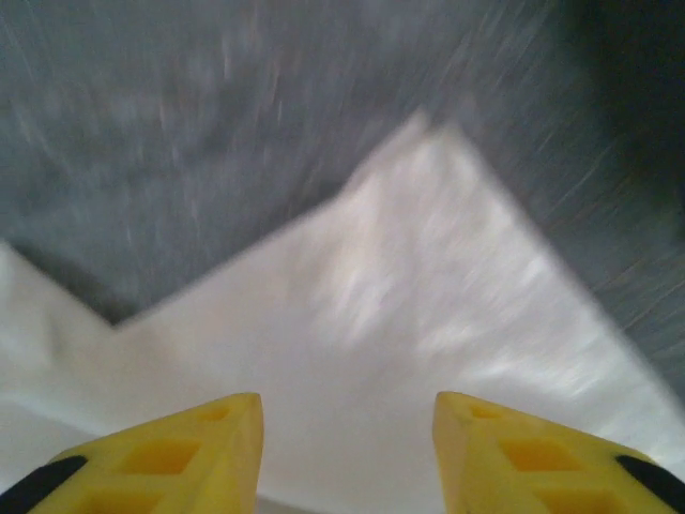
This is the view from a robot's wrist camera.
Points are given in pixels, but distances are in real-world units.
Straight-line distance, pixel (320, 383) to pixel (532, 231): 84 mm.
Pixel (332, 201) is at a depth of 131 mm.
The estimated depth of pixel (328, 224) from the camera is 131 mm.
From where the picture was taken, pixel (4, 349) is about 132 mm away.
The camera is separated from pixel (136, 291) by 132 mm.
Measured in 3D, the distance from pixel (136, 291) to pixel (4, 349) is 47 mm.
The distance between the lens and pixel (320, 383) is 136 mm.
